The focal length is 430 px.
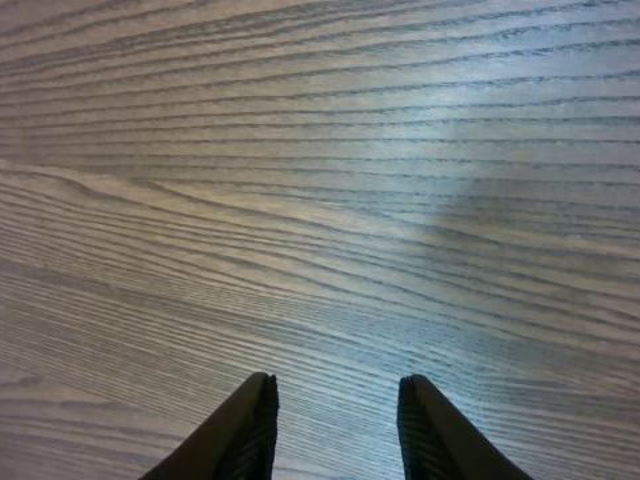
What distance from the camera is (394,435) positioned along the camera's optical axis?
0.24 meters

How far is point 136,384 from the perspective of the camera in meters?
0.30

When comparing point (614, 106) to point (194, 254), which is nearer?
point (614, 106)

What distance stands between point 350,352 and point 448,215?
94mm

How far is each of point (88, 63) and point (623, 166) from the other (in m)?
0.29

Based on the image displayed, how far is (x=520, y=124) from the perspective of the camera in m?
0.19

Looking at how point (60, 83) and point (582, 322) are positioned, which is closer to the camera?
point (582, 322)

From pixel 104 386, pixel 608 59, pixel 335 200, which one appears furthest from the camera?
pixel 104 386

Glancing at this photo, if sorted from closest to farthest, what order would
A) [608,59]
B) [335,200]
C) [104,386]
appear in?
[608,59], [335,200], [104,386]

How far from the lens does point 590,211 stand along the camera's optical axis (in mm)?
185

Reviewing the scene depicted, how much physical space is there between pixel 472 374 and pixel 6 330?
342 mm

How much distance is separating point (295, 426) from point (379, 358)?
0.07 metres

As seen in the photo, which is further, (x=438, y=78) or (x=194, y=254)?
(x=194, y=254)

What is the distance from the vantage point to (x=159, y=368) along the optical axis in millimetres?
294

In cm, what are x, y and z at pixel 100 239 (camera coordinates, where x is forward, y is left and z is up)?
(28.6, 14.2, 0.0)

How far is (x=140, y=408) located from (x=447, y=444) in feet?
0.98

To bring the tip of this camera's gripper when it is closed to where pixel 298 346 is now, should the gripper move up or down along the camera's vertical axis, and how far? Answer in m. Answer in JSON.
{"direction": "down", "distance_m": 0.027}

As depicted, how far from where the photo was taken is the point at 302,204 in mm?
232

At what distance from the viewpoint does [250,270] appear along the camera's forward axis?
0.25 metres

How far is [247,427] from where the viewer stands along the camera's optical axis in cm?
7.4

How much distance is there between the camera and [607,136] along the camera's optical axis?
17.6 centimetres

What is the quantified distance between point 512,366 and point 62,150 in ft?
0.97

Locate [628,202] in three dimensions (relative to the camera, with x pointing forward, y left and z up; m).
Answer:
(0.179, -0.132, 0.016)

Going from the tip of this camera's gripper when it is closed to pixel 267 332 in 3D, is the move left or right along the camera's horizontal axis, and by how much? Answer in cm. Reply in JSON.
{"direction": "left", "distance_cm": 3.4}

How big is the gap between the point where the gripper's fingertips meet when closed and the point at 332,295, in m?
0.14

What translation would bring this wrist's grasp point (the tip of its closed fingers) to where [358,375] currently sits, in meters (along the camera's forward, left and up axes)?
(0.148, -0.018, -0.042)

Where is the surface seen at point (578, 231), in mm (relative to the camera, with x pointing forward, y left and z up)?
(188, -116, 4)
